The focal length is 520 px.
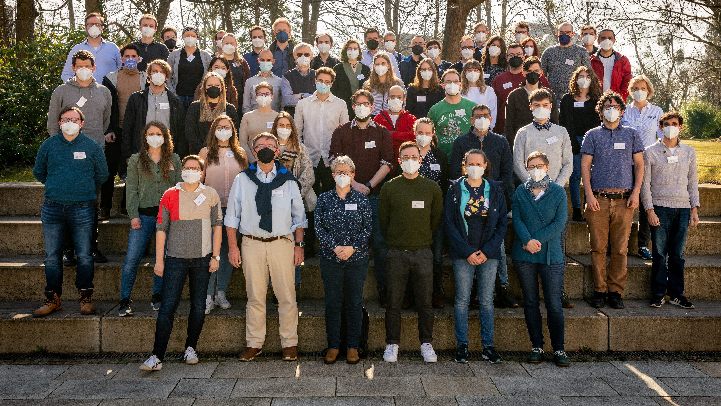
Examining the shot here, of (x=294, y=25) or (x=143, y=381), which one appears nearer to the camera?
(x=143, y=381)

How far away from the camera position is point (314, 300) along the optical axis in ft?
19.5

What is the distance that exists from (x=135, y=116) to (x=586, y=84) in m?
5.57

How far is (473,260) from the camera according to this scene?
16.0 ft

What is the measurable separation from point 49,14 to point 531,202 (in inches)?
691

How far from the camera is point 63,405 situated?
4.14 metres

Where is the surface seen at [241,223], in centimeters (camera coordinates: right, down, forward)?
(-114, 20, 496)

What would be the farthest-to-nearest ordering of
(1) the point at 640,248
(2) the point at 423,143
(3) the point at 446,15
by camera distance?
(3) the point at 446,15
(1) the point at 640,248
(2) the point at 423,143

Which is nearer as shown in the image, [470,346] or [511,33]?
[470,346]

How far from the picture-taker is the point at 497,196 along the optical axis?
16.5 ft

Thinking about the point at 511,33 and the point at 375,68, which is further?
the point at 511,33

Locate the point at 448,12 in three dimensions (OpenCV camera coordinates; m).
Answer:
(2.01, -4.33, 11.81)

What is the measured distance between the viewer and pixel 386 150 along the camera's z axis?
5.75 meters

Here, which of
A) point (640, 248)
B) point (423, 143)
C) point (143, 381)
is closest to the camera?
point (143, 381)

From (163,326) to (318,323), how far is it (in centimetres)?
149

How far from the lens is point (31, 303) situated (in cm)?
582

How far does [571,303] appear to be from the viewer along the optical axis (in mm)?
5613

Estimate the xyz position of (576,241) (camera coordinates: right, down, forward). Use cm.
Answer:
(278, 49, 666)

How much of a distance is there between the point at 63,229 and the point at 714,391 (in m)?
6.35

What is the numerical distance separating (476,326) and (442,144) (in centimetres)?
218

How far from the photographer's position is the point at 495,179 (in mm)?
5656

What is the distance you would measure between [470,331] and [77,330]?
4004 mm

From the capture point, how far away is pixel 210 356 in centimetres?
520
